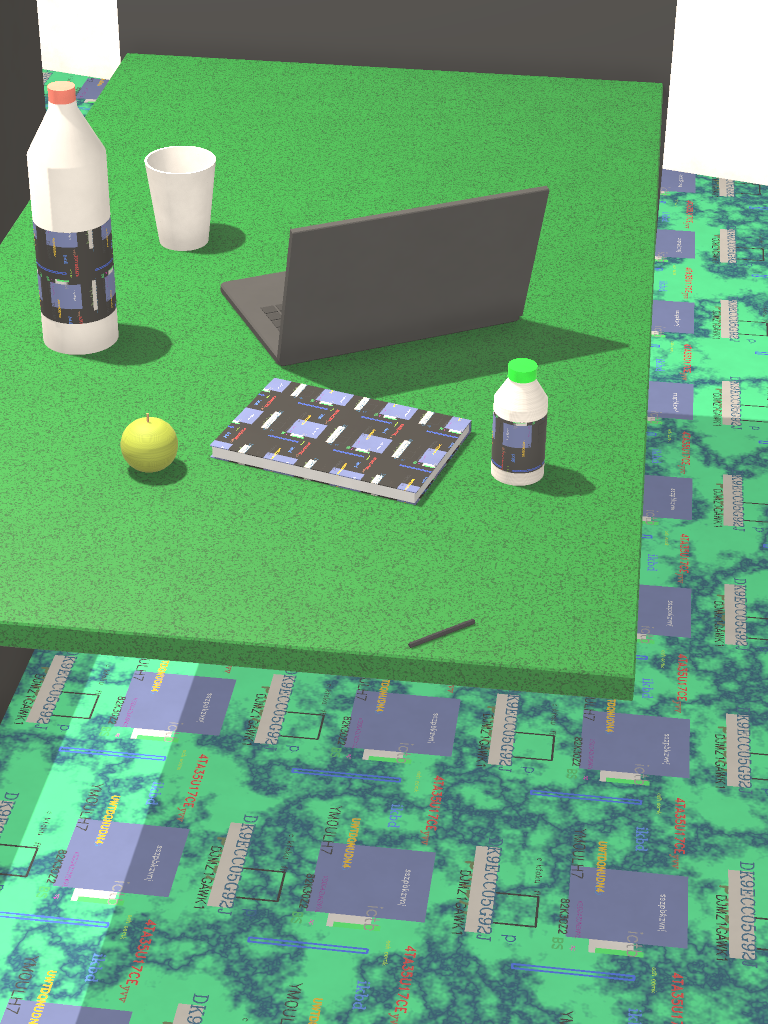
The range from the camera to the spot at (398, 880) is three hundred four centimetres.
The range from the camera to the bottle @ (519, 426) is two hundred fourteen centimetres.
The range from the camera to the laptop @ (395, 277) is two hundred thirty-five centimetres.
